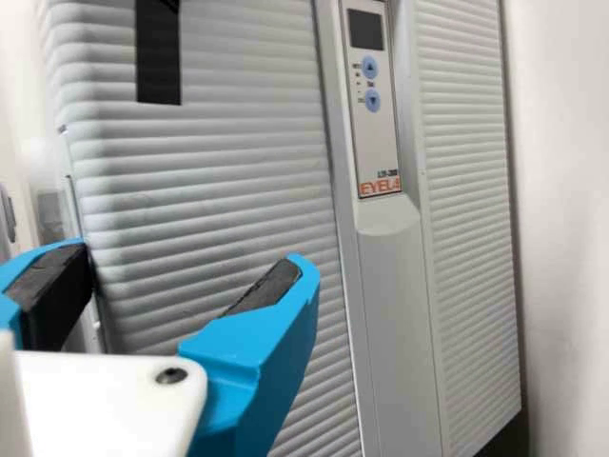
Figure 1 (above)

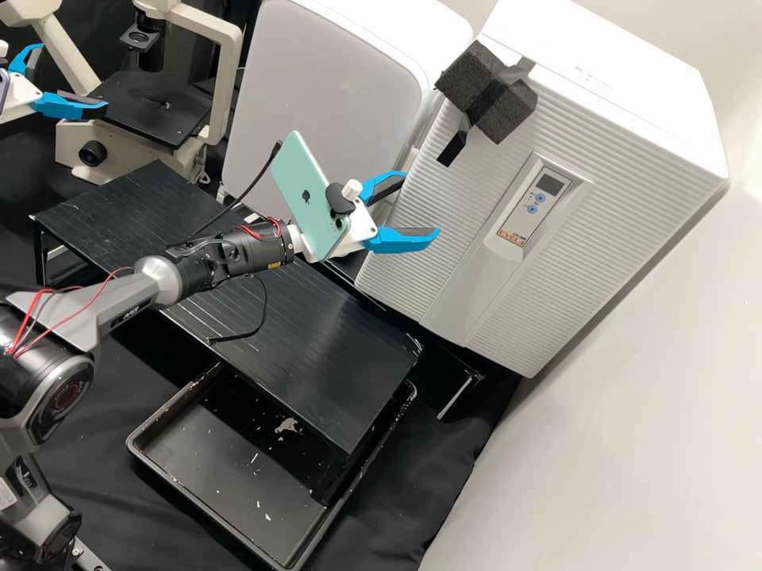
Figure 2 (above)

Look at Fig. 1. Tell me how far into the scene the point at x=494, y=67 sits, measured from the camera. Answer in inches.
approximately 6.1 in
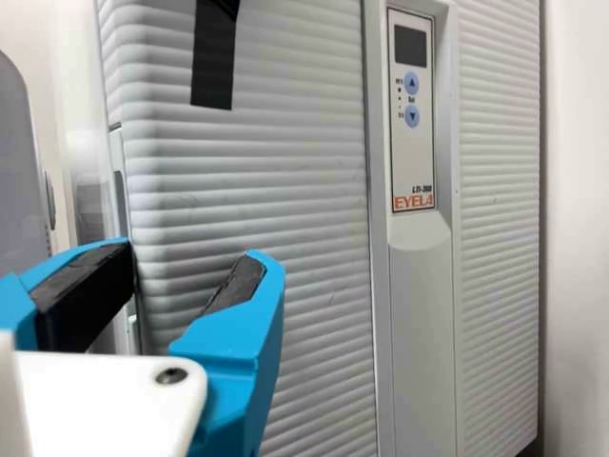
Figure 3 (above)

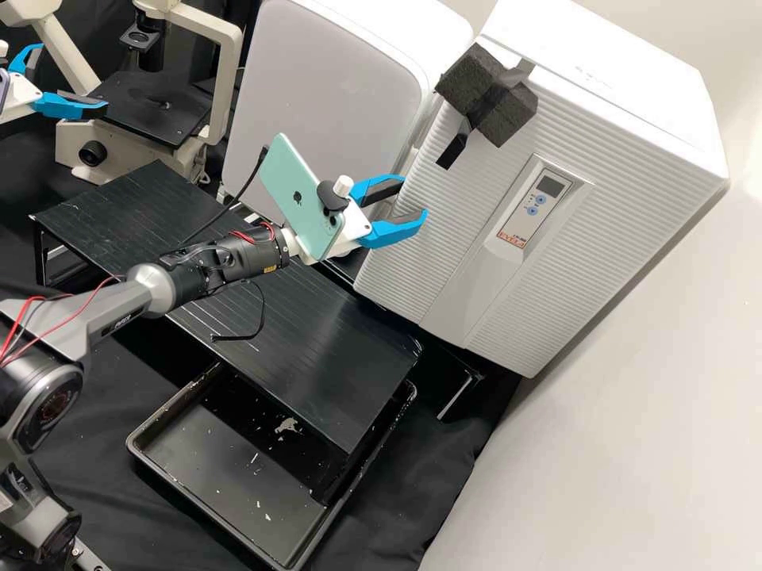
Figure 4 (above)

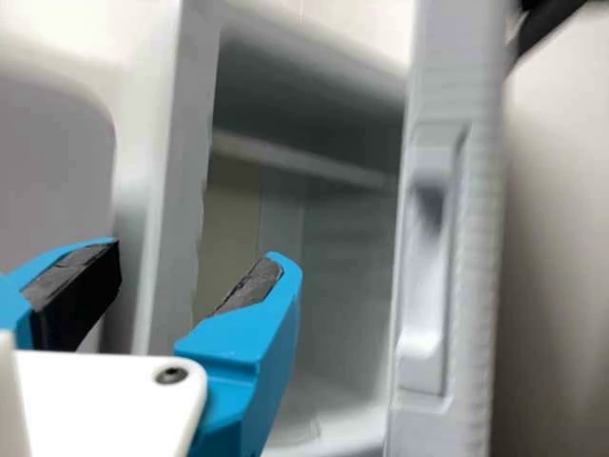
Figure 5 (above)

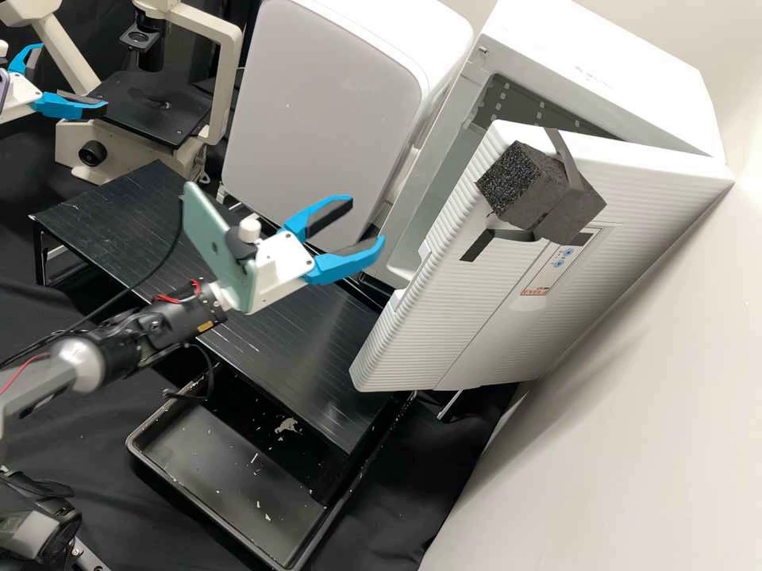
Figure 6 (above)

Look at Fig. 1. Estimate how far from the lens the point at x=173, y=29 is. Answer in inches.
approximately 3.8 in
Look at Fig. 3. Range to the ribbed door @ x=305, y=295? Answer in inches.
approximately 4.5 in
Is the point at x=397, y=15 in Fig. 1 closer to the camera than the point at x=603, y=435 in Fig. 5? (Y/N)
Y
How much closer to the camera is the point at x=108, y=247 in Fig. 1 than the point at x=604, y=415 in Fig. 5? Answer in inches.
7.5 in
